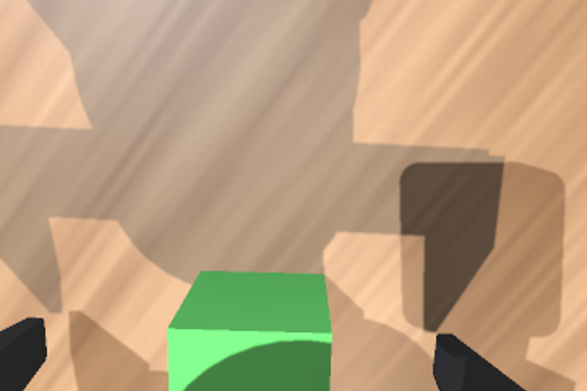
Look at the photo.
Say whether the block at pixel (253,356) is less than 0.5 in from the pincer tips.
Answer:
No.
I want to know how far the spot at (72,357) is from the camera. (Unit: inches) Digits only.
Answer:
5.0
How far apart sideways are the gripper tips and the spot at (72,357), and in what direction in inches? Digits only. Use signs: + is left.
Answer:
1.7
Please report the up or down distance, in the wrist camera image, between the gripper's pointing line and the spot at (72,357). (Unit: inches) Digits only. Count down as positive.
Answer:
0.4
